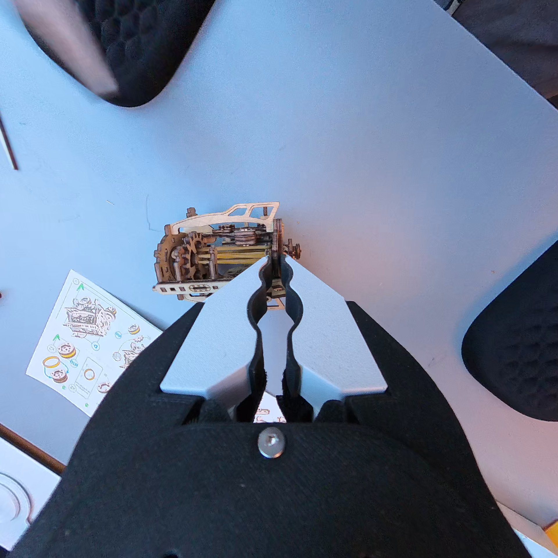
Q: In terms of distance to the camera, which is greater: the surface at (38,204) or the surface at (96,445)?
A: the surface at (38,204)
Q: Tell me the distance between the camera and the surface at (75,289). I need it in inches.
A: 9.4 inches
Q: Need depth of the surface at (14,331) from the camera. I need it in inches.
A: 10.0 inches
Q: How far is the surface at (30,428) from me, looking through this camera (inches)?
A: 11.0 inches
